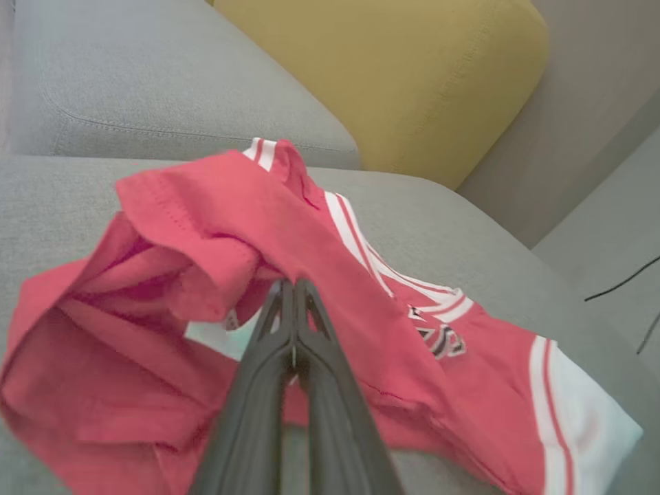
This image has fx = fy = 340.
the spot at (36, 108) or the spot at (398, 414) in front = The spot at (398, 414).
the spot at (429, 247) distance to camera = 389 mm.
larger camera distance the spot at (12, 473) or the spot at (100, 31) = The spot at (100, 31).
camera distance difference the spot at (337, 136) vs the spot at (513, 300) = 268 mm.
